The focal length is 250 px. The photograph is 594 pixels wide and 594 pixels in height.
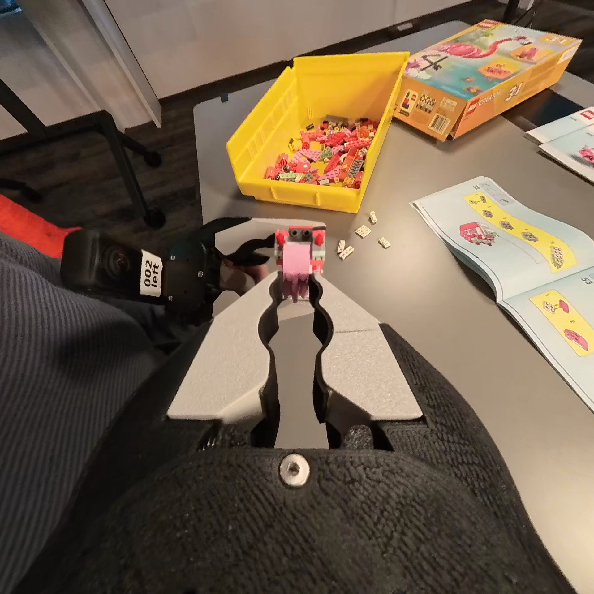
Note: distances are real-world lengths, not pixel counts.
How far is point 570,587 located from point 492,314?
0.310m

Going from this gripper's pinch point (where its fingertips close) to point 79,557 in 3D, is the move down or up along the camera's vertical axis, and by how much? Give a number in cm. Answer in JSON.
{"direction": "down", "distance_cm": 5.6}

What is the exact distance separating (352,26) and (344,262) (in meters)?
3.132

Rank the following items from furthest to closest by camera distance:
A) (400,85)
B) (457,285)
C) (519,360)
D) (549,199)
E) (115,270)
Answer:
1. (400,85)
2. (549,199)
3. (457,285)
4. (519,360)
5. (115,270)

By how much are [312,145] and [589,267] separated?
0.463m

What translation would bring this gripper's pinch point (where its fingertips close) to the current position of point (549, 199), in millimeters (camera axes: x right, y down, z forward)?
(357, -124, 199)

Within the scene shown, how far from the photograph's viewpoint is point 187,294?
231 mm

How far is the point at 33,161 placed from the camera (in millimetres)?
2231

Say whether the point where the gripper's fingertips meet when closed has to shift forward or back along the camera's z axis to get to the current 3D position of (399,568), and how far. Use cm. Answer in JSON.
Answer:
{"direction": "back", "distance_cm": 11.5}

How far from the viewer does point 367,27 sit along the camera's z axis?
2315 mm

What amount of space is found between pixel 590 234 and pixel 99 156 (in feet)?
9.518

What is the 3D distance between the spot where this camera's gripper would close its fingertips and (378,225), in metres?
0.277

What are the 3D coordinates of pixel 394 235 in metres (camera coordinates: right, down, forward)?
(0.143, -0.090, 0.366)

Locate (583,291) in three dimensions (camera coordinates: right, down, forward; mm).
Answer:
(321, -6, 279)

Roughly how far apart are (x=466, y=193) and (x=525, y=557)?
1.484ft

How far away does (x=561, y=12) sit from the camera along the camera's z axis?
6.730 feet

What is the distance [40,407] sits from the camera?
0.176 m

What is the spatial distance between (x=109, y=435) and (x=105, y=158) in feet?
9.090

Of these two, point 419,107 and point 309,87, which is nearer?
point 419,107

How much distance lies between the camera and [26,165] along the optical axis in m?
2.212

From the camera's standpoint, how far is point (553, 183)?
36.4cm

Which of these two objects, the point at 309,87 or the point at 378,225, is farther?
the point at 309,87

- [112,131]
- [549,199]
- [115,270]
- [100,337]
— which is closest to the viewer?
[115,270]

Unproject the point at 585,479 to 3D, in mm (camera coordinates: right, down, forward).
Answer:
(244, 155, 211)

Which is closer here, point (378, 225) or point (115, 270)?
point (115, 270)

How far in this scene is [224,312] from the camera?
0.334 ft

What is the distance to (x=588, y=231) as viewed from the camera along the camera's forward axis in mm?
319
